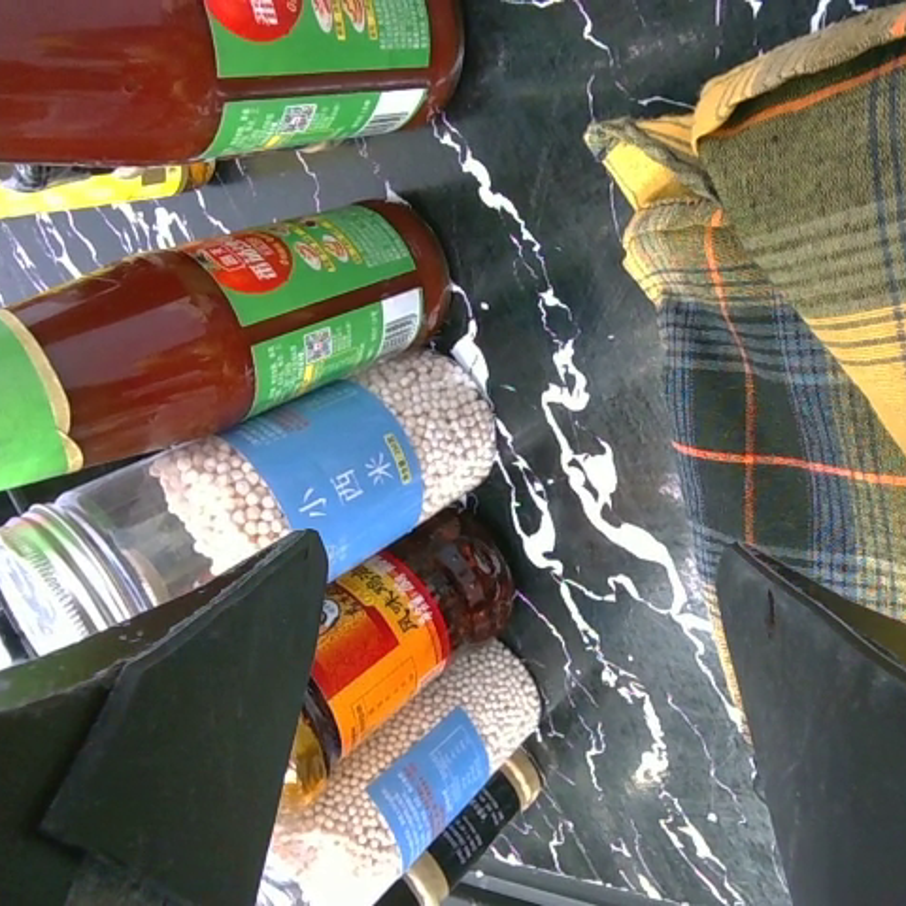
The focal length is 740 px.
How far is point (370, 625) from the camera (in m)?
0.252
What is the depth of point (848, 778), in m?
0.090
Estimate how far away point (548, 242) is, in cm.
22.4
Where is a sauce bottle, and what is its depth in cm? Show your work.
Pixel: (151, 353)
Edges: (144, 255), (195, 437)
Size in pixels = √((195 − 144)² + (437 − 255)²) = 189 px
Real size ≈ 4.9 cm
Depth = focal length × real size ÷ size in pixels = 740 × 4.9 ÷ 189 = 19.2 cm
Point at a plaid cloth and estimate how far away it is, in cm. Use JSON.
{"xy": [874, 234], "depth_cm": 12.3}
